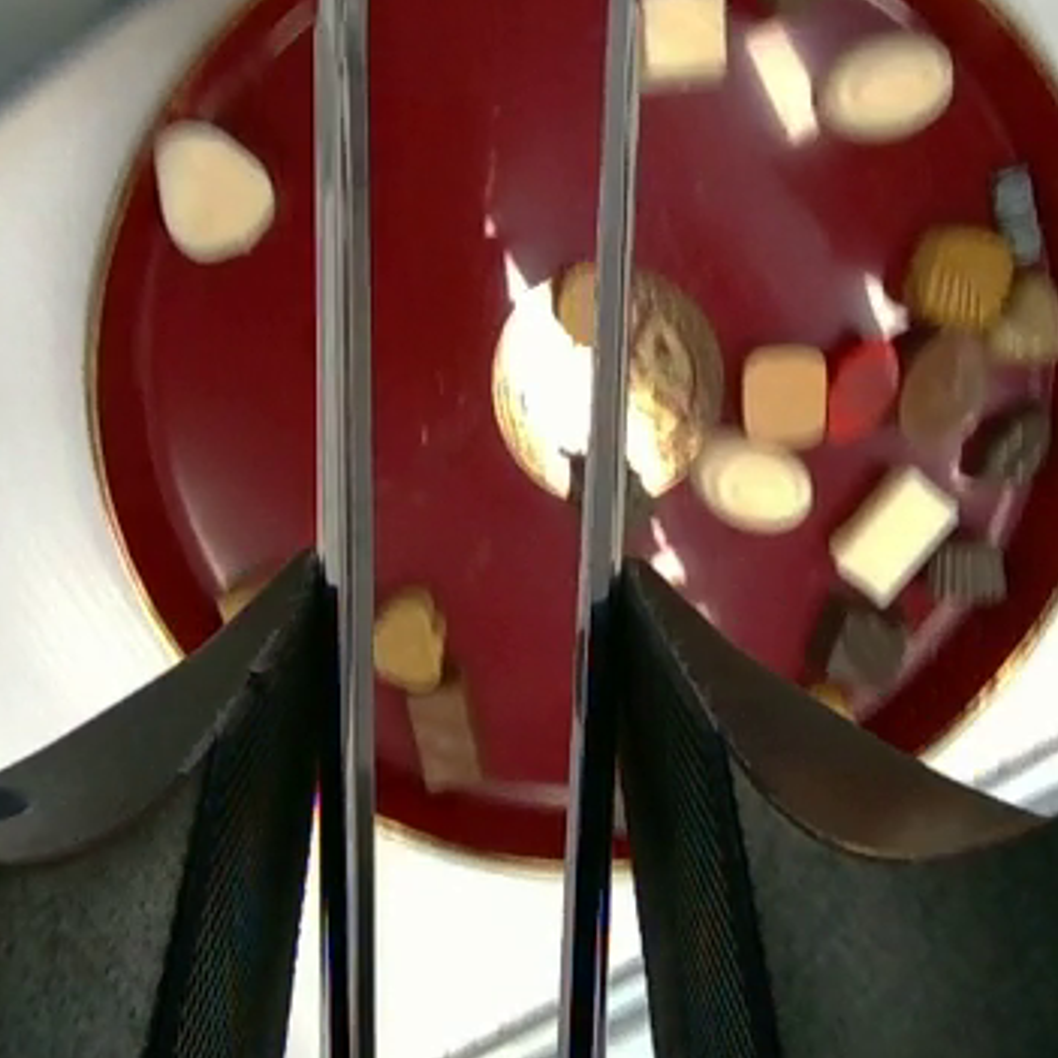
The breadth of the chocolate at (x=957, y=278) is about 2.7 centimetres.
The chocolate at (x=957, y=278) and the plate at (x=782, y=227) sit about 5.2 centimetres from each other.
